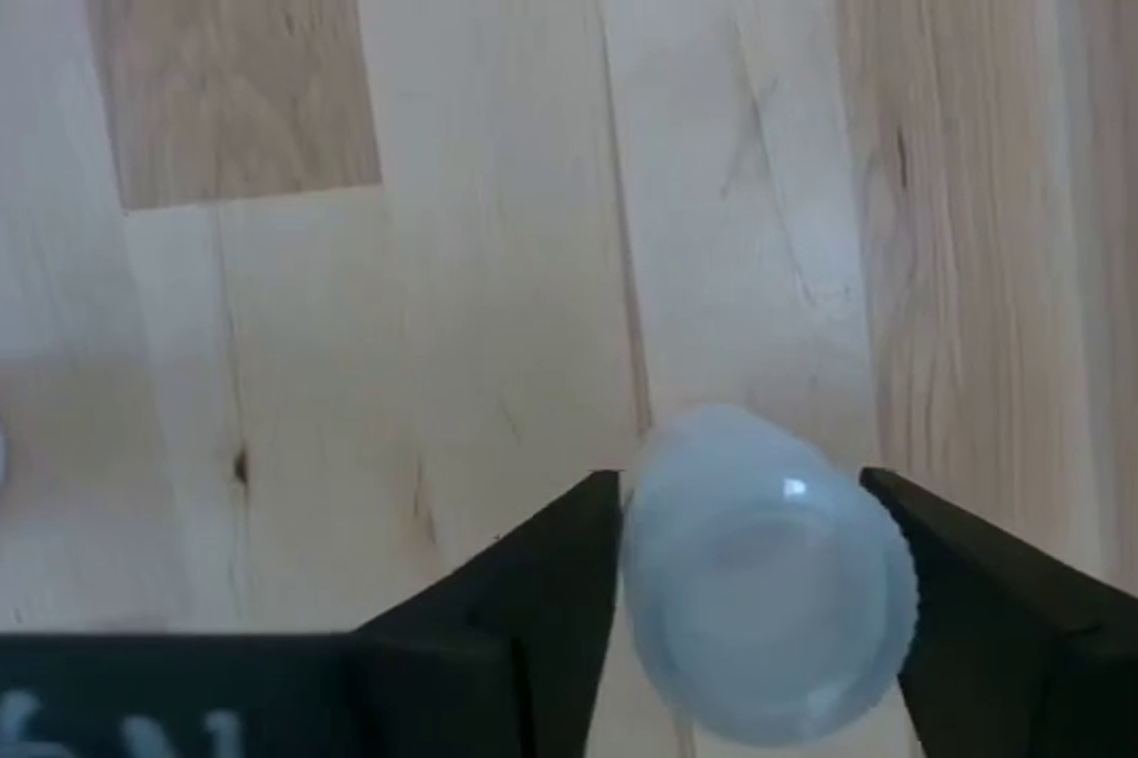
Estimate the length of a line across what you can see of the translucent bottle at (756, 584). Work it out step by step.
Real size ≈ 3.3 cm
Endpoints: (680, 712), (830, 463)
Size in pixels = √((830 − 680)² + (712 − 463)²) = 291 px
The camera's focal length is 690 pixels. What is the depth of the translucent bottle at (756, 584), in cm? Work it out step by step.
Distance from the camera = focal length × real size / size in pixels = 690 × 3.3 / 291 = 7.8 cm
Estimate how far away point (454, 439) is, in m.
0.131
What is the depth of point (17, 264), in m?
0.124
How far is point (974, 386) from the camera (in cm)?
13.6
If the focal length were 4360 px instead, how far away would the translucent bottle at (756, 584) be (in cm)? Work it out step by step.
Distance from the camera = focal length × real size / size in pixels = 4360 × 3.3 / 291 = 49.4 cm
